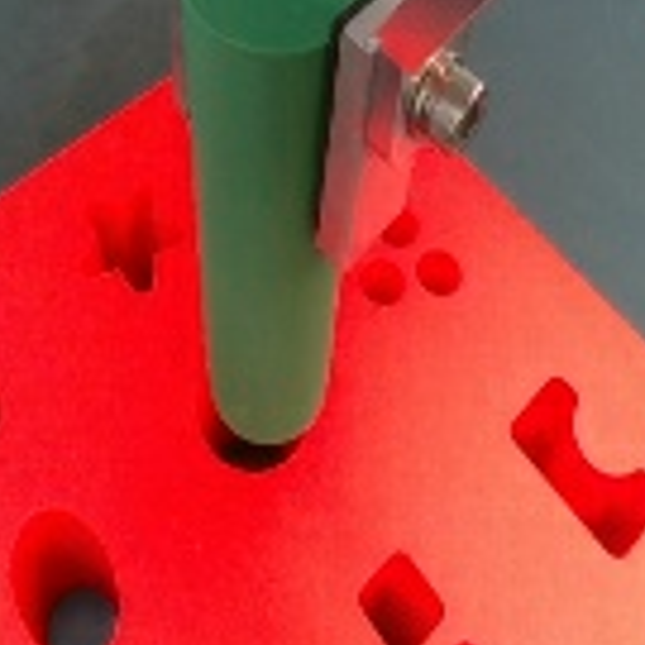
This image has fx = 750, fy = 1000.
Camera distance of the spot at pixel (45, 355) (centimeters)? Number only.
23.3

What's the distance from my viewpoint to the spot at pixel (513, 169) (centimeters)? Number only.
35.9

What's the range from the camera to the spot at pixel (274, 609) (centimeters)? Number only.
20.7

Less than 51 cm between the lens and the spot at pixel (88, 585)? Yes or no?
Yes

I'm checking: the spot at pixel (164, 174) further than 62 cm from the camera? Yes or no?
No

